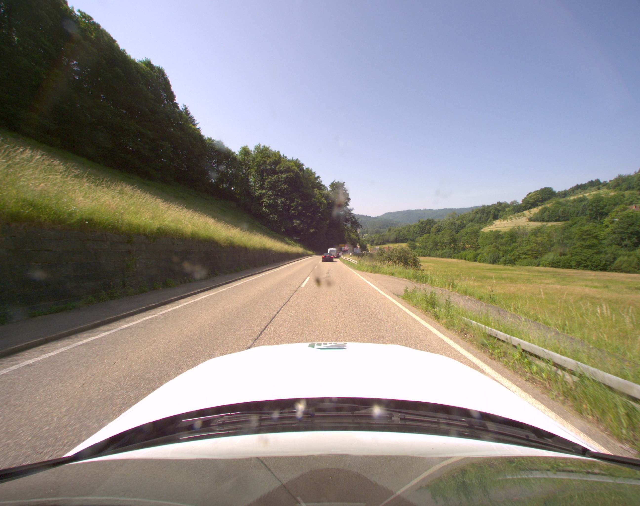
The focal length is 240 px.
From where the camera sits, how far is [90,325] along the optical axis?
4882 millimetres

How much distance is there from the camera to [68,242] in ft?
20.2

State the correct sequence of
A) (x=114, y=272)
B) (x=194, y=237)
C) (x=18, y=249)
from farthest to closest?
(x=194, y=237) → (x=114, y=272) → (x=18, y=249)

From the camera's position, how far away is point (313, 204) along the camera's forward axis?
237 feet

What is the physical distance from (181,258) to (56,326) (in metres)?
6.49

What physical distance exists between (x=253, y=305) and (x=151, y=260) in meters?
5.20

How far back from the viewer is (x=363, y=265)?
19.7 m

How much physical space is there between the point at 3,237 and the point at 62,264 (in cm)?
119

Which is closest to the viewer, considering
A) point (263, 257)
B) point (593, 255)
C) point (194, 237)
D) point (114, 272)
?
point (114, 272)

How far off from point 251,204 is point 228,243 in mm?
66467

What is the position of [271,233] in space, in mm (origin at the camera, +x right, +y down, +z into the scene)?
(-14442, -4983, 65465)

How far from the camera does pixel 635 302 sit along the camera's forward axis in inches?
1214

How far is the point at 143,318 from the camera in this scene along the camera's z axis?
18.1 feet

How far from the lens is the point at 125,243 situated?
7.94 m

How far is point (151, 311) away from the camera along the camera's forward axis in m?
6.23

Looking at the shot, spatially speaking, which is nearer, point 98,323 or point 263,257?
point 98,323

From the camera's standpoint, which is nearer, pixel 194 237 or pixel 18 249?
pixel 18 249

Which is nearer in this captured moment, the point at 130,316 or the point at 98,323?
the point at 98,323

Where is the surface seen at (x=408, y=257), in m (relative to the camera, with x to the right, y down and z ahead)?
(9.25, 0.63, 26.26)

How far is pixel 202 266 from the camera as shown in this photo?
40.6ft

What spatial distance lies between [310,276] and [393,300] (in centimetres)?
769

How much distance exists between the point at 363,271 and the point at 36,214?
52.8ft

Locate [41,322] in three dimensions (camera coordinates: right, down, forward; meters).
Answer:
(-5.75, 1.42, 4.86)
